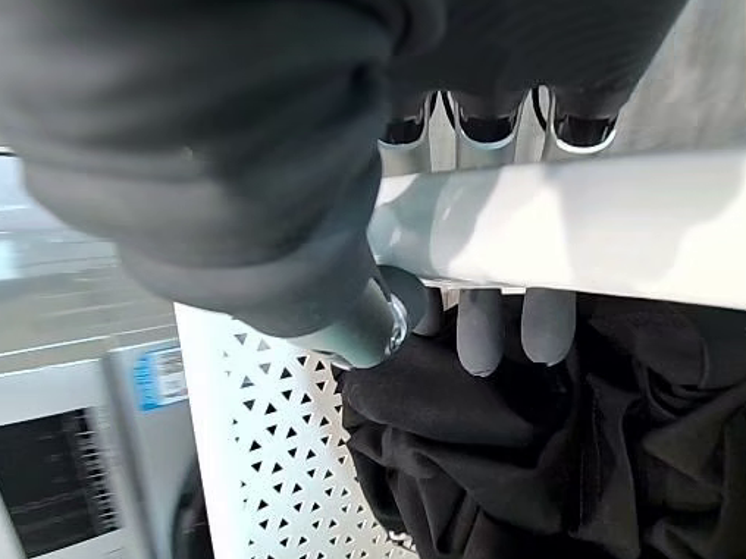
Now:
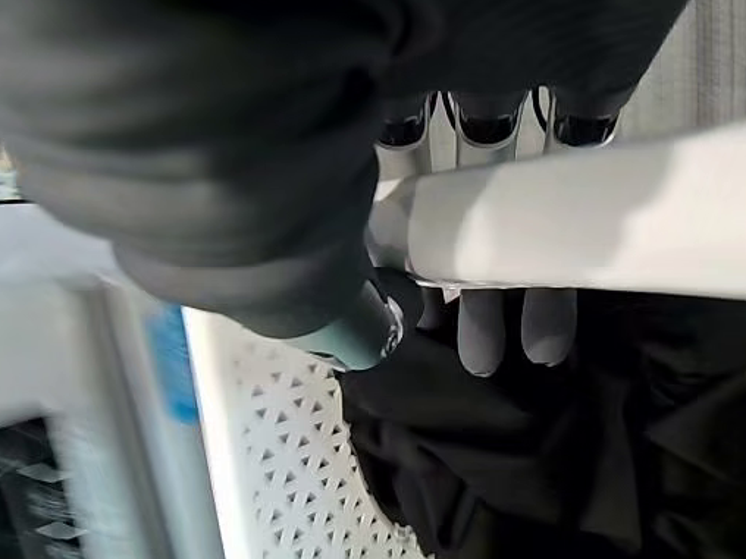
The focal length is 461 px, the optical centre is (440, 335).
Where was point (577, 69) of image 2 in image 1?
on the gripper
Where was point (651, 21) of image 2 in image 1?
on the gripper
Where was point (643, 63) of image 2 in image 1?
on the gripper
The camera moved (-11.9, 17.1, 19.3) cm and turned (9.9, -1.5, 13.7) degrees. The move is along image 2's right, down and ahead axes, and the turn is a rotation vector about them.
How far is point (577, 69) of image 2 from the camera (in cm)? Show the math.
In image 1: it moves with the camera, so can't triangulate
Estimated depth: about 7.6 cm
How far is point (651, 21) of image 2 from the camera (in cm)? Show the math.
In image 1: it moves with the camera, so can't triangulate
Estimated depth: about 6.9 cm
